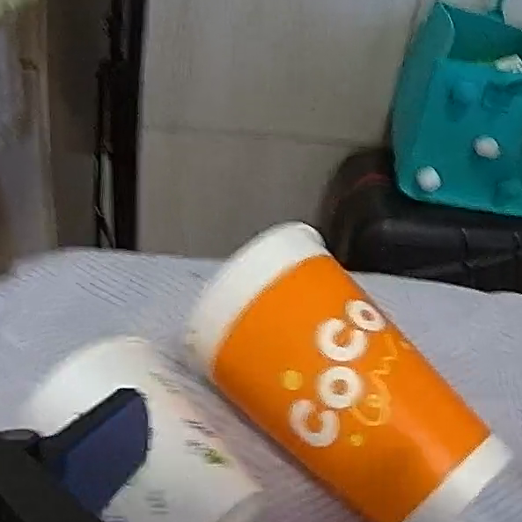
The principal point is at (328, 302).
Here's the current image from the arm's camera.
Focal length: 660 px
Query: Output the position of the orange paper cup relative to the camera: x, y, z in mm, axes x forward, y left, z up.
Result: (260, 18, -36)
